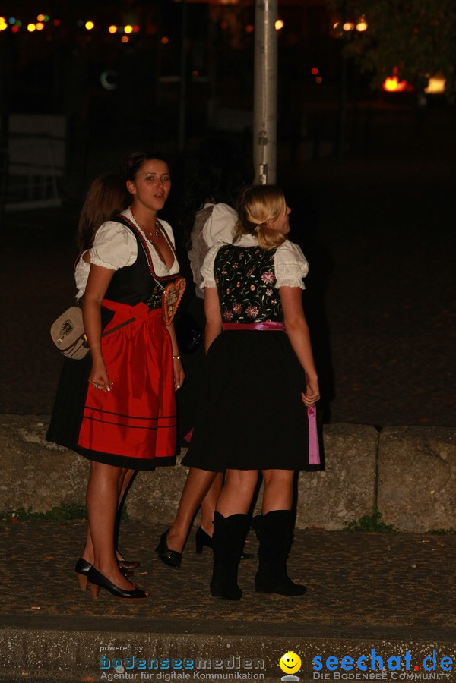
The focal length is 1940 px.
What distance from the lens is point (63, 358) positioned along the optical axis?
13.8 meters

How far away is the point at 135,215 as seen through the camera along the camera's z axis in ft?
26.3

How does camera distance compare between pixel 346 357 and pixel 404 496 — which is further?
pixel 346 357

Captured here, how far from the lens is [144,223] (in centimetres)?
803

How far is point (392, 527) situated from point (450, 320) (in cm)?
672

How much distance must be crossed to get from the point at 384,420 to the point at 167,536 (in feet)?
9.44

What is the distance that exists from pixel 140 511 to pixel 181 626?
7.79ft

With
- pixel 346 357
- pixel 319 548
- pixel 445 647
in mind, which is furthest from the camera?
pixel 346 357

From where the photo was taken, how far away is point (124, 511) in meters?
9.86

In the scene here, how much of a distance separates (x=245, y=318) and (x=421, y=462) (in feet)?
6.02

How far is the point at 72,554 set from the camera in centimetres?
895

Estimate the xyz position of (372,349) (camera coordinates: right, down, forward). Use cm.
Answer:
(108, 6, 1452)

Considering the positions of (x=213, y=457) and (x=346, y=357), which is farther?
(x=346, y=357)

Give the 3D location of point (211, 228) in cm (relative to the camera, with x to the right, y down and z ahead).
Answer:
(-8, -52, 899)

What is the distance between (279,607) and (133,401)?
3.37ft

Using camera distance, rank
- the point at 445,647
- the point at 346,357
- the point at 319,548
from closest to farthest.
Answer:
the point at 445,647 < the point at 319,548 < the point at 346,357

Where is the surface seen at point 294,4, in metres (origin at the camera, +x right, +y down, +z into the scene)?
(2.37, -12.05, 69.37)

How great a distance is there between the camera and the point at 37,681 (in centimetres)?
727

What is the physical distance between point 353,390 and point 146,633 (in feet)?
17.7

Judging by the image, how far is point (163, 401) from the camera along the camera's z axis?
814 cm

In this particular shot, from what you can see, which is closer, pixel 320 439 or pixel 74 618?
pixel 74 618

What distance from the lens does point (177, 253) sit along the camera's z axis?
972cm

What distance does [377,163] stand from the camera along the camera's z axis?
41624mm
